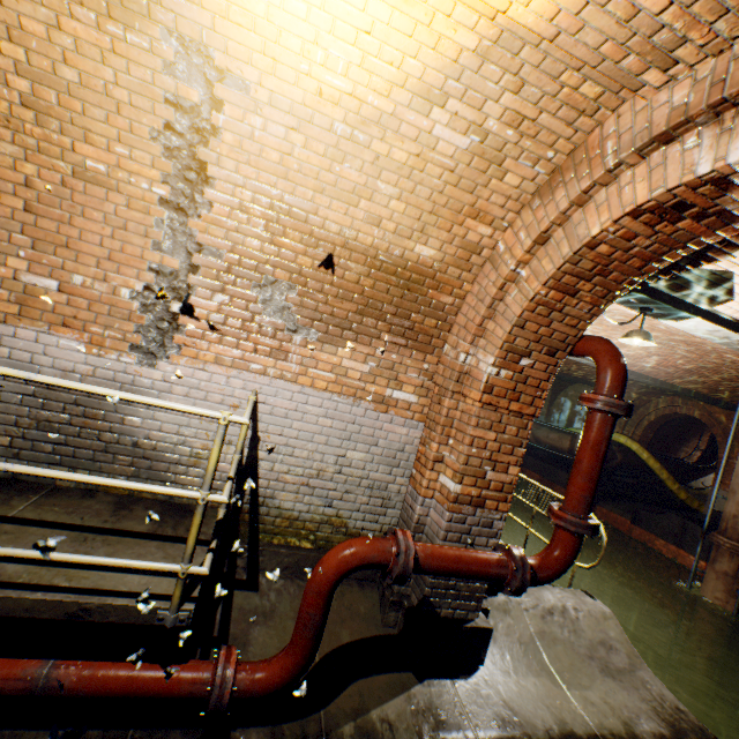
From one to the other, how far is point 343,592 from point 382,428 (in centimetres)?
169

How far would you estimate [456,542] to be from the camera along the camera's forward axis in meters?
3.55

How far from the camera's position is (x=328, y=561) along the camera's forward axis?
2.56 metres

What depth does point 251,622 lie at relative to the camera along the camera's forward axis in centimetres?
325

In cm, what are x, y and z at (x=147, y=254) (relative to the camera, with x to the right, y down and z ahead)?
(-192, -99, 319)

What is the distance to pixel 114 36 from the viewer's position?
7.88 feet

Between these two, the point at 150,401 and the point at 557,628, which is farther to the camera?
the point at 557,628

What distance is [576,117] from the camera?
2545 mm

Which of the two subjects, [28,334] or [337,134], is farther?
[28,334]

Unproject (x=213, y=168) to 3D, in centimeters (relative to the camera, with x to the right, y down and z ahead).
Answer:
(-125, -162, 296)

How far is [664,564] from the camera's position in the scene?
42.2 feet

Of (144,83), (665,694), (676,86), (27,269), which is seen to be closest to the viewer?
(676,86)

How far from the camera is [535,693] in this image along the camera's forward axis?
138 inches

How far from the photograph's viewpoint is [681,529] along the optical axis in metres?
12.6

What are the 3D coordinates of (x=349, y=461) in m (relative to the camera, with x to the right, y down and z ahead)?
(-0.21, 0.98, 3.93)

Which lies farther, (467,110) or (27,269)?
(27,269)

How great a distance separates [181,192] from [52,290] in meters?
1.37

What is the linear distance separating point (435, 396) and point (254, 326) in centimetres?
199

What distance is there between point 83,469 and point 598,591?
18.5m

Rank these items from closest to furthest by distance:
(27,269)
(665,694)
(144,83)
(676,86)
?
(676,86)
(144,83)
(27,269)
(665,694)

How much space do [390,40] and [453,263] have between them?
178cm

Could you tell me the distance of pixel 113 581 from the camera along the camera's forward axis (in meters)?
2.35

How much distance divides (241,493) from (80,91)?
3.46m
